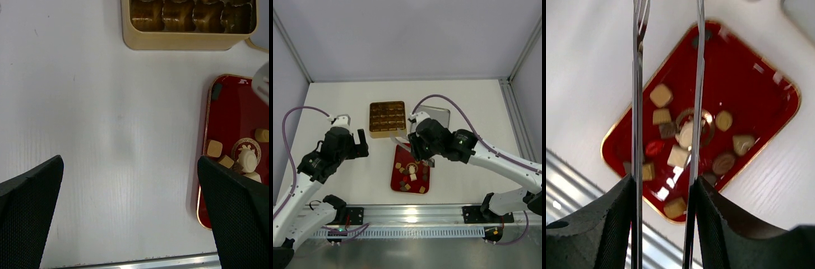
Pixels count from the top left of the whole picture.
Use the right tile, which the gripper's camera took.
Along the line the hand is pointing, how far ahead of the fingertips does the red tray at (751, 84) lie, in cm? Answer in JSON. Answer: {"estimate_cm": 18.2}
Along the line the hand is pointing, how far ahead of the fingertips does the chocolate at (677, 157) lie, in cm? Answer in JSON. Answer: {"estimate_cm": 12.1}
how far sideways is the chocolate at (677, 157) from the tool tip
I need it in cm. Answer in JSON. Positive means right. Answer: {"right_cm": 1.5}
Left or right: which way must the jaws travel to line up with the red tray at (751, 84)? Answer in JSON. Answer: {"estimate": "right"}
